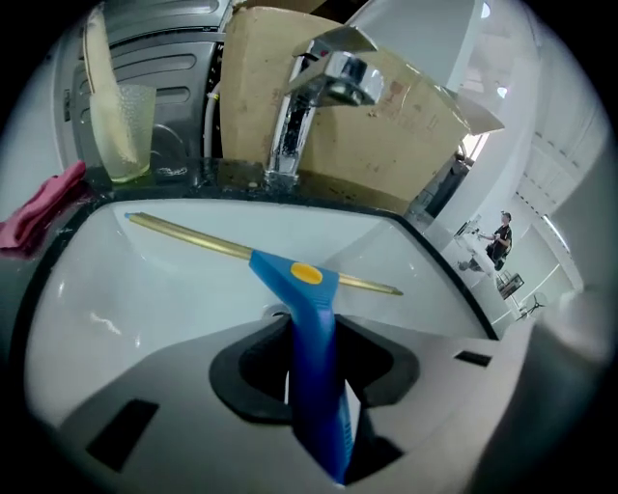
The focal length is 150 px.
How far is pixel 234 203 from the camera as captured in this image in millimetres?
132

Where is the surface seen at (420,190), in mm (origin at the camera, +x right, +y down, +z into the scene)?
(342, -169, 369)

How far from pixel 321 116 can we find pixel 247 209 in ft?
0.595

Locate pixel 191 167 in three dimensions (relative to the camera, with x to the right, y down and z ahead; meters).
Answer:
(-0.142, -0.094, 0.134)

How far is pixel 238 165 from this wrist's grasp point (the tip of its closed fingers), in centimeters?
20.5

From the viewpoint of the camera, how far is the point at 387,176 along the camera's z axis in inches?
11.65

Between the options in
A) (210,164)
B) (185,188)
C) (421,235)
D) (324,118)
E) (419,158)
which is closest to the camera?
(185,188)

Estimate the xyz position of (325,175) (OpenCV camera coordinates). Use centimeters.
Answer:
(3.2, -13.7, 26.6)

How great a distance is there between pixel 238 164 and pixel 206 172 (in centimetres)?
5.4

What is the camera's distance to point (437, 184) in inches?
33.64

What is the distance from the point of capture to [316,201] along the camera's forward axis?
0.173 meters

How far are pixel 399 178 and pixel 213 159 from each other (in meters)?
0.389

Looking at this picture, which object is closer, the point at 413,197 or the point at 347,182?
the point at 347,182

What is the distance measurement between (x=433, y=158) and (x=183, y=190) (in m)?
0.484

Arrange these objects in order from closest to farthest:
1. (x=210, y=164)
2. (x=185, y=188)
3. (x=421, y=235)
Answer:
(x=185, y=188)
(x=210, y=164)
(x=421, y=235)

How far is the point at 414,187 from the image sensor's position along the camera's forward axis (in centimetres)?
34.9

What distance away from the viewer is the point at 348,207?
0.643ft

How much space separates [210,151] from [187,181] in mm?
354

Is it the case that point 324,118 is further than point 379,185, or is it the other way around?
point 379,185

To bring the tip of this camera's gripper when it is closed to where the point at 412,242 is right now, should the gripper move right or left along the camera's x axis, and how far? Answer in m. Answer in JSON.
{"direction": "right", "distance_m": 0.168}

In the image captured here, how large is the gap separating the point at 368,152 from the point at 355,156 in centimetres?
2.7

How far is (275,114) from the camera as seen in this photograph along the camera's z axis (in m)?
0.163

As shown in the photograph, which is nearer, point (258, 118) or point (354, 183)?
point (258, 118)

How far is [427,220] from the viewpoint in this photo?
327 millimetres

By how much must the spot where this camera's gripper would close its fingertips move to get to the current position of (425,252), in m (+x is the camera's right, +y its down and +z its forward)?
(0.185, -0.042, 0.094)

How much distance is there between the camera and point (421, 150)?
0.244 m
